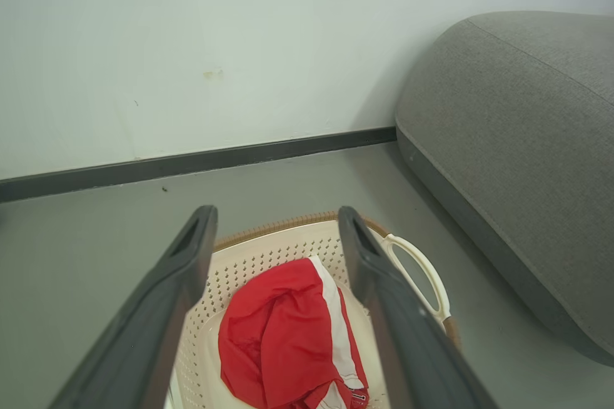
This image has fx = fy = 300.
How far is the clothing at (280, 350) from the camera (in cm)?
40.5
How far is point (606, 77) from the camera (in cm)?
34.0
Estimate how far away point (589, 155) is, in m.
0.34
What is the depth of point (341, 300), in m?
0.45
